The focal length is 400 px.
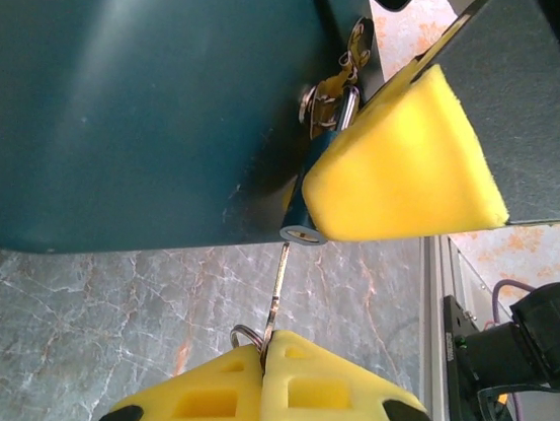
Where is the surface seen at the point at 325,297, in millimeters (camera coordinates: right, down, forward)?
(35, 67, 307)

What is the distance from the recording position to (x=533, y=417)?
530mm

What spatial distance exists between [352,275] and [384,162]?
29.0cm

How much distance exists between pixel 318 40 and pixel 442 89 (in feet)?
0.10

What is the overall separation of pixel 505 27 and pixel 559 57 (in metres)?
0.01

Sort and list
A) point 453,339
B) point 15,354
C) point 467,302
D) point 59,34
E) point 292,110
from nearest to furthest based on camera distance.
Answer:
1. point 59,34
2. point 292,110
3. point 15,354
4. point 453,339
5. point 467,302

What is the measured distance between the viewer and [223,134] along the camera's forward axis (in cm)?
7.1

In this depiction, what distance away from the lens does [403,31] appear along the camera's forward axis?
609 mm

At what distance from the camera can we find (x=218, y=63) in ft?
0.20

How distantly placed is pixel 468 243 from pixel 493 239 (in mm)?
40

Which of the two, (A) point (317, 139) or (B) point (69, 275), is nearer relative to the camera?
(A) point (317, 139)

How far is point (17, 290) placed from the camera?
14.5 cm

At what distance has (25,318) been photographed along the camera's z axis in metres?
0.14

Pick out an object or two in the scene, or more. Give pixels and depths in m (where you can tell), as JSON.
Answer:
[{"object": "blue box", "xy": [123, 96], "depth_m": 0.047}, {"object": "brassy hasp", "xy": [329, 101], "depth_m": 0.102}, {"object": "key ring", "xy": [242, 336]}, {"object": "desk", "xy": [91, 298], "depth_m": 0.165}]

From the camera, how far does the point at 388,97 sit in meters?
0.09

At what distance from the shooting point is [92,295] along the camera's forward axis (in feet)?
0.55

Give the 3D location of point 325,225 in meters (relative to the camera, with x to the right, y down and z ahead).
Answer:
(0.010, 0.003, 0.086)

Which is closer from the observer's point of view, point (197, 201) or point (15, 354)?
point (197, 201)
